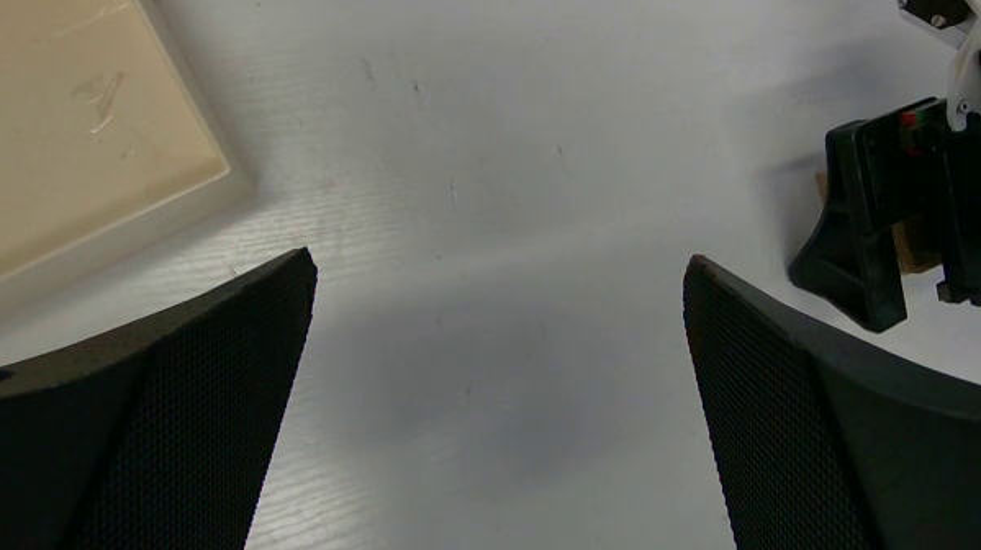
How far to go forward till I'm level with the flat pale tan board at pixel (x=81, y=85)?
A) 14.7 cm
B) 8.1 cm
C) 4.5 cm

A

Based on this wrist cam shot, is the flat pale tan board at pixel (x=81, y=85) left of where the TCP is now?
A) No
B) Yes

B

